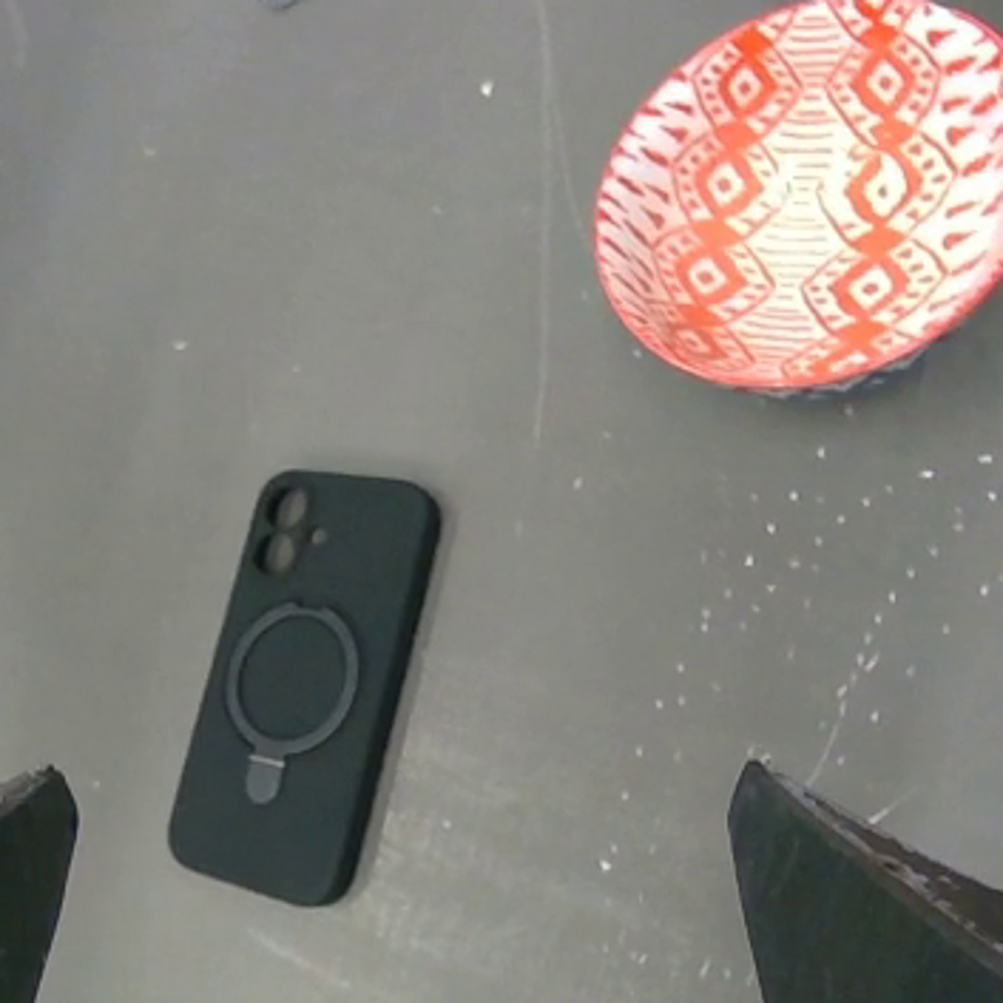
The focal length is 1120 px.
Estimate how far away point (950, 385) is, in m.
0.323
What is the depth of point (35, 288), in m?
0.518
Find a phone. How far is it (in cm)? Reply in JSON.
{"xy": [325, 606], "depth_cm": 39.2}
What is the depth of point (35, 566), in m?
0.478
